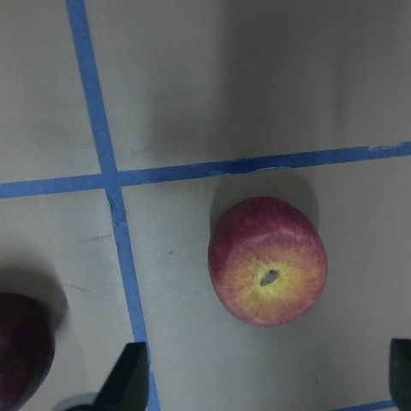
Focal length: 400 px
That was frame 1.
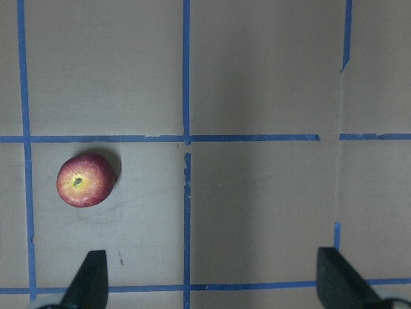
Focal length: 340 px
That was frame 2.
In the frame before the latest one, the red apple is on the right.
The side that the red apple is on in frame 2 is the left.
